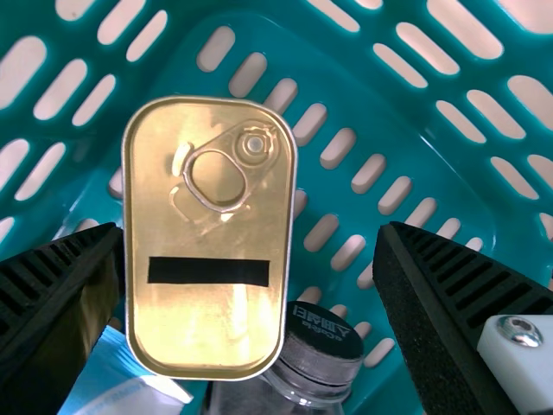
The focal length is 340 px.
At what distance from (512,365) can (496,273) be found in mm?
31

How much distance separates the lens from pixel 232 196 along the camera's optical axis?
103mm

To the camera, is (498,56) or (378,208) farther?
(378,208)

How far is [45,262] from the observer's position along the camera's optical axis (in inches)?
3.63

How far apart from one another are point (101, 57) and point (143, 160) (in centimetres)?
4.0

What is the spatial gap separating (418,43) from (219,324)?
0.372 feet

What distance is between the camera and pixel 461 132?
13.9cm

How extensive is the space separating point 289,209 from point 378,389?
144mm

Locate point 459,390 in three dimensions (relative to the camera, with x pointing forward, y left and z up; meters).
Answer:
(0.063, -0.034, -0.035)

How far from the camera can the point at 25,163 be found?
0.111 m

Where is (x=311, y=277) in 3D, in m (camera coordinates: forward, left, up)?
(0.174, -0.018, -0.039)

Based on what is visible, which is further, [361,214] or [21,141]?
[361,214]

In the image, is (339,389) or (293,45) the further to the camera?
(293,45)

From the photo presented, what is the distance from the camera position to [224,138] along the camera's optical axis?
100mm

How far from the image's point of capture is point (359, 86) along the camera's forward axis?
0.514ft

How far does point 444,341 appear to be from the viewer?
6.9cm

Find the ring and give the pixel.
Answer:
[256,147]

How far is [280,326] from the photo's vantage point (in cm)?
11.0
